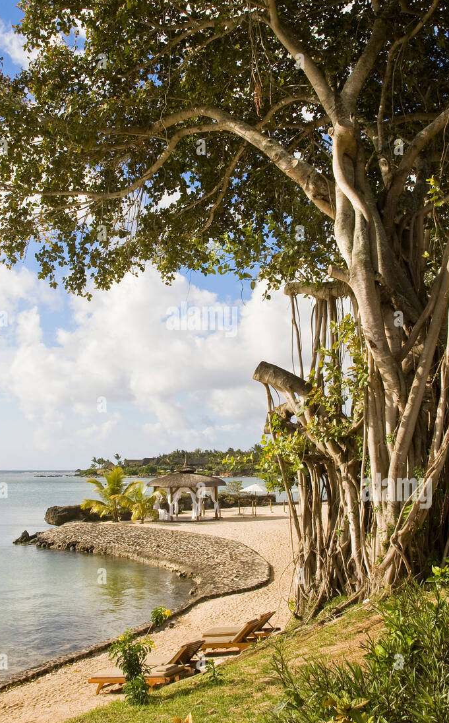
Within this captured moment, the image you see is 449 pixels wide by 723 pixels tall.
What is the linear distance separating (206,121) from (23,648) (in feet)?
36.5

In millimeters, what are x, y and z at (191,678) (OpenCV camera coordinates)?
(-404, 3849, 7609)

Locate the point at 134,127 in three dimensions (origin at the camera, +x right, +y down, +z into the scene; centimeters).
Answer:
(-130, -338, 886)

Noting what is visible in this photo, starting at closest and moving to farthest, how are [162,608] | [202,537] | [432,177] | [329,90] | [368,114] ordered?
[432,177], [329,90], [368,114], [162,608], [202,537]

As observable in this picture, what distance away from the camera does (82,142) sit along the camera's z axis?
7.76m

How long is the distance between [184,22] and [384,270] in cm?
475

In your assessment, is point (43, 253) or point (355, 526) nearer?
point (355, 526)

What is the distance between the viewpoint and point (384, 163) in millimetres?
7926

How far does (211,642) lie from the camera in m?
9.97

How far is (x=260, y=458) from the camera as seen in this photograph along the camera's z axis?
9.05 meters

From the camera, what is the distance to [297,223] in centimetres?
972

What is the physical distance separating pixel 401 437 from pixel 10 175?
21.6 ft

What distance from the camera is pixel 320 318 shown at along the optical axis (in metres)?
9.17

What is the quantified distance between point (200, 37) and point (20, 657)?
1186cm

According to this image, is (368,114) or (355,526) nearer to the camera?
(355,526)

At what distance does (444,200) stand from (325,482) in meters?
4.14

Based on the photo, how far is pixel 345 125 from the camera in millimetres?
7171

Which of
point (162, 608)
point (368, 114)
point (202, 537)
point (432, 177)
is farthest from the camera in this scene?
point (202, 537)

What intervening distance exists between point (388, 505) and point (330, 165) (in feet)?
19.4

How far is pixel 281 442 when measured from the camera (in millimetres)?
8501

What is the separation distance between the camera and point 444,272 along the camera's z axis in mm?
6636

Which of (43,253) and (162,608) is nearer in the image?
(43,253)

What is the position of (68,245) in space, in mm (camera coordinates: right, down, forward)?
(-2626, -1954, 10353)
